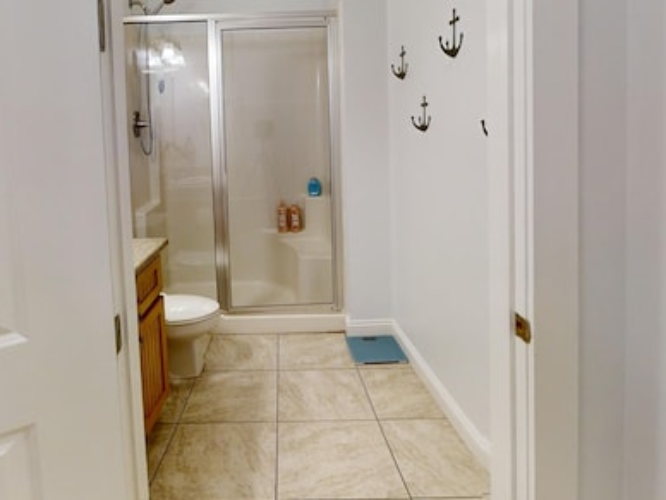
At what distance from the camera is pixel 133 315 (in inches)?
51.8

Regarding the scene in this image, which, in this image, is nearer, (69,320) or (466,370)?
(69,320)

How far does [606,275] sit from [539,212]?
0.16 m

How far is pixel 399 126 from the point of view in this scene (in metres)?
3.75

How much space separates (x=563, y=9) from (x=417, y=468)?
5.92 feet

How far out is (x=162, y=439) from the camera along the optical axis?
266cm

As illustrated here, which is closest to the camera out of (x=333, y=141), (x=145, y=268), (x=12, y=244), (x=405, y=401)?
(x=12, y=244)

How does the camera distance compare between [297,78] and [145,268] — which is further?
[297,78]

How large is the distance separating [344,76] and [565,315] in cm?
307

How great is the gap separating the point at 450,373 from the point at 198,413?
3.83ft

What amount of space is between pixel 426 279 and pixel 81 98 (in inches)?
94.8

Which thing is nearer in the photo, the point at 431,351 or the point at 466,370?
the point at 466,370

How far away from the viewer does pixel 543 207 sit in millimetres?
1116

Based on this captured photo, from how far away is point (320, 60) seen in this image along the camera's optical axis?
4440mm

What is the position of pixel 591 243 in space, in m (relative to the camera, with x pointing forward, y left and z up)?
(1.14, -0.44, 0.01)

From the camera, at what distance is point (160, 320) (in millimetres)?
2741

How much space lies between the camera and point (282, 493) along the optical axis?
87.8 inches

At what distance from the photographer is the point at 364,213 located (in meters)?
4.05

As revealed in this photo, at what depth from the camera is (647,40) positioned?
3.56 ft

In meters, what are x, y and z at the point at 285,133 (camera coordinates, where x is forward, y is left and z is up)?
(4.58, 0.34, 0.84)

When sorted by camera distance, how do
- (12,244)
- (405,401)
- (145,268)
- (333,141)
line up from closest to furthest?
(12,244), (145,268), (405,401), (333,141)

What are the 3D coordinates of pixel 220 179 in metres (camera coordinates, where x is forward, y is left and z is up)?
(4.52, 0.81, 0.50)

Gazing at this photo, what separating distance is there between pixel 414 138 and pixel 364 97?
725 mm
